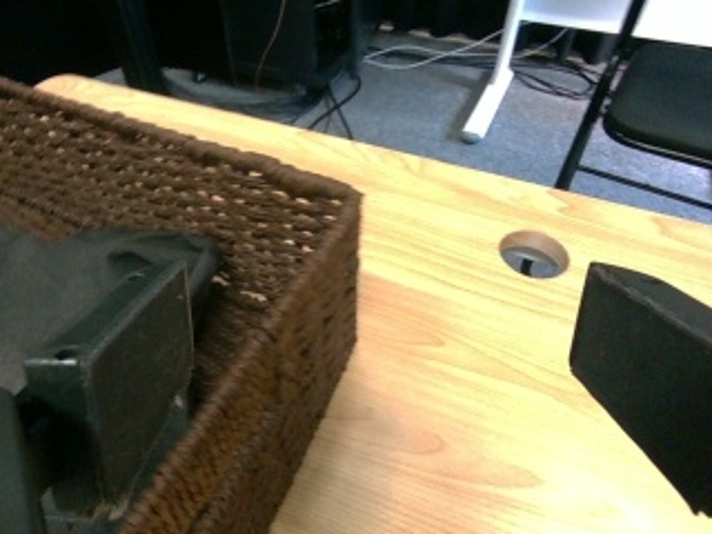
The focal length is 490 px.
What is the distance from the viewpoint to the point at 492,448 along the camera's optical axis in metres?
0.26

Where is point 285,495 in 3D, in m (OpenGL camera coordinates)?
(-0.036, -0.115, -0.242)

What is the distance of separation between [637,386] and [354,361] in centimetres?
22.4

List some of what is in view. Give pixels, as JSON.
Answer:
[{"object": "wall", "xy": [294, 277]}]

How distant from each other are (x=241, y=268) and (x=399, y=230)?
0.440 ft

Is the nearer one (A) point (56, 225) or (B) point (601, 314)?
(B) point (601, 314)

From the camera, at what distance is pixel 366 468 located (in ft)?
0.83

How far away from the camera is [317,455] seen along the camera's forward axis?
0.843 feet

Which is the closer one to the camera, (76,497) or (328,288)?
(76,497)

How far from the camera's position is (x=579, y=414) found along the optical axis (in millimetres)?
278

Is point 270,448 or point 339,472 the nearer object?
point 270,448

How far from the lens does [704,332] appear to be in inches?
2.75

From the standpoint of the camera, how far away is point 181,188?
273 mm

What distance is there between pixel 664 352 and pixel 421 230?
0.31 metres

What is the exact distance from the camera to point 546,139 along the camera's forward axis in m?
1.56

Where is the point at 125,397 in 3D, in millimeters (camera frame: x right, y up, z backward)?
(-34, -19, -70)

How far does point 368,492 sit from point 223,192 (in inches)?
6.83

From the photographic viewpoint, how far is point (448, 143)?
5.033ft
